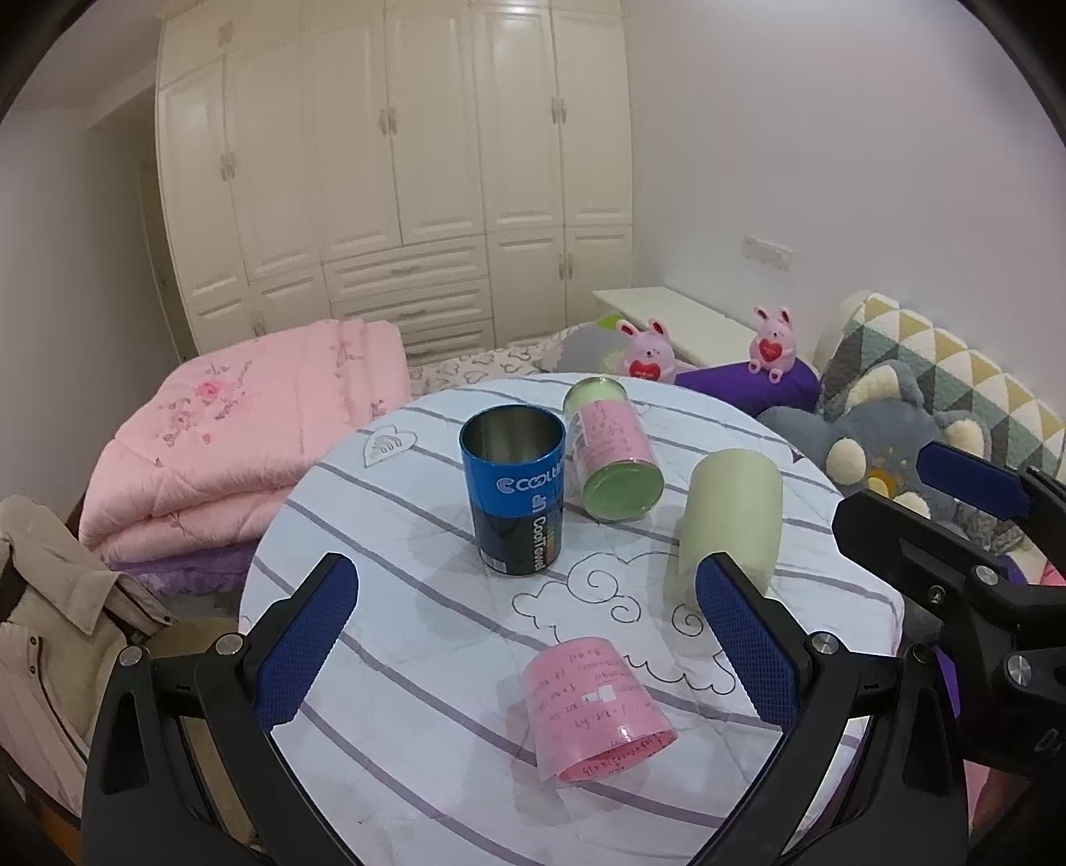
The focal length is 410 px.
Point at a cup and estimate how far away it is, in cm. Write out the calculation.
Pixel: (512, 446)
Edges: (512, 405), (512, 575)
Size in the image = 575 - 405 = 170 px
Real size: about 11.8 cm
Distance = focal length * real size / size in the image = 410 * 11.8 / 170 = 28.5 cm
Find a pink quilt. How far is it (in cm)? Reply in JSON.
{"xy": [205, 464], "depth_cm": 65.8}
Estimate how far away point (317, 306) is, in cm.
171.8
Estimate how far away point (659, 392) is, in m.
0.483
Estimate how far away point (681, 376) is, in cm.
79.7
